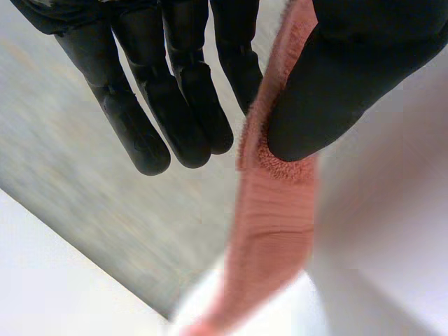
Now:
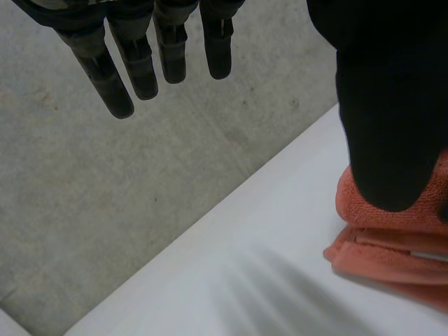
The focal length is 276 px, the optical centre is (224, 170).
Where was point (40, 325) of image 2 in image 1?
[157, 300]
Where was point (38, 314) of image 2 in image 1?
[153, 290]
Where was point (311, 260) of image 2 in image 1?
out of view
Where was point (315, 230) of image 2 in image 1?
out of view
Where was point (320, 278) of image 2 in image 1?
out of view
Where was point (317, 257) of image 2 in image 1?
out of view
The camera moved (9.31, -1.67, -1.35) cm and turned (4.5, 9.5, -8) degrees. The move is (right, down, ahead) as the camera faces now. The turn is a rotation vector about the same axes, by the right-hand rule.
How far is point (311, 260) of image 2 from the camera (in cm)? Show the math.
Same point in image 1: out of view, so can't triangulate
Depth by eye ≈ 29.5 cm
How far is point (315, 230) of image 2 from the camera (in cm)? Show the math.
Same point in image 1: out of view, so can't triangulate
Depth by eye ≈ 33.3 cm
